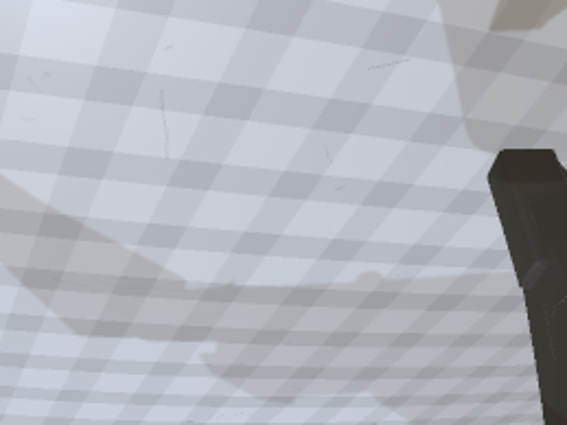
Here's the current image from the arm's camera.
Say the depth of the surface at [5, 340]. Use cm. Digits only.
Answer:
19.1
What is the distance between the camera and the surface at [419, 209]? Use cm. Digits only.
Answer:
17.4
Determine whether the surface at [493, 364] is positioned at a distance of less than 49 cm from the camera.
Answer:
Yes.
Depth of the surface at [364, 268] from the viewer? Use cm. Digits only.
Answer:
18.9
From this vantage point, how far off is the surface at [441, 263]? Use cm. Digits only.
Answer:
19.4
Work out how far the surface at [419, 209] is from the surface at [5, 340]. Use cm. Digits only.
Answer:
9.3
